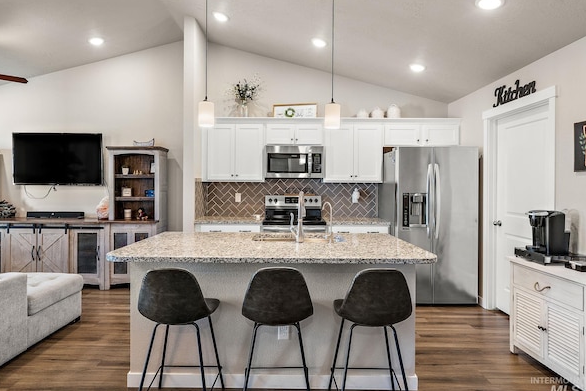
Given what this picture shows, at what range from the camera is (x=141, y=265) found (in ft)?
8.42

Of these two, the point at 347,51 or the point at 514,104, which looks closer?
the point at 514,104

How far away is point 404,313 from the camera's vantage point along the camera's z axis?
2.20m

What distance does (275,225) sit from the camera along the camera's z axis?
4.77 metres

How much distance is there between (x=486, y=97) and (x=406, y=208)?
1.53 m

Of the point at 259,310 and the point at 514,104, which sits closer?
the point at 259,310

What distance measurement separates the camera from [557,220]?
116 inches

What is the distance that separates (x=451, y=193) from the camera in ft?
14.5

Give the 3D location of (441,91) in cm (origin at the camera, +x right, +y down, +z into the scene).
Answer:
(189, -132, 498)

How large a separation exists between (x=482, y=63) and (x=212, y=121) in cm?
274

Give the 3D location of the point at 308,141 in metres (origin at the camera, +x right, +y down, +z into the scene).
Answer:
(0.20, -0.71, 5.08)

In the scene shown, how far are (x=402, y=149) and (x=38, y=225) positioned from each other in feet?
15.4

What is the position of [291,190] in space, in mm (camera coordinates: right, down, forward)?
(-24, -69, 5416)

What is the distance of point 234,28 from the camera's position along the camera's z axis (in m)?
4.69

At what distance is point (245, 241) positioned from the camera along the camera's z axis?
298 cm

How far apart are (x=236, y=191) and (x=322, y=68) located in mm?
2081

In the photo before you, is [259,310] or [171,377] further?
[171,377]

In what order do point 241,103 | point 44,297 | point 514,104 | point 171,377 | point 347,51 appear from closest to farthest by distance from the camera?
point 171,377, point 44,297, point 514,104, point 347,51, point 241,103

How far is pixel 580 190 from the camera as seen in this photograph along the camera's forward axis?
2995 mm

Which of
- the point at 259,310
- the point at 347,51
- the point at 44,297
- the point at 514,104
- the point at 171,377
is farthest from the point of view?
the point at 347,51

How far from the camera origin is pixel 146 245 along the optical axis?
2699 mm

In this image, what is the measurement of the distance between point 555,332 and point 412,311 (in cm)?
115

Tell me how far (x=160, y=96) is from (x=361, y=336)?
4436 mm
